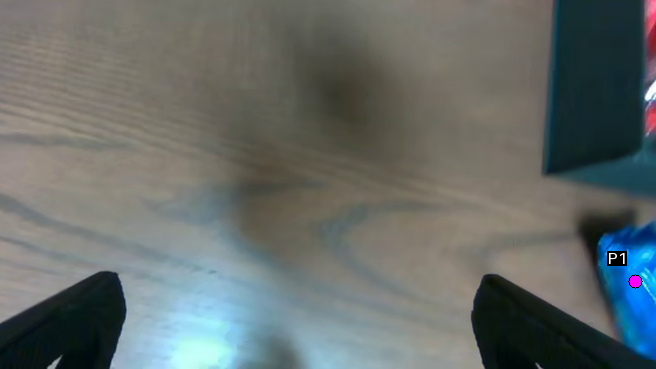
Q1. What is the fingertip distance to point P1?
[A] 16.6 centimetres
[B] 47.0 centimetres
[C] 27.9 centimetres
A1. C

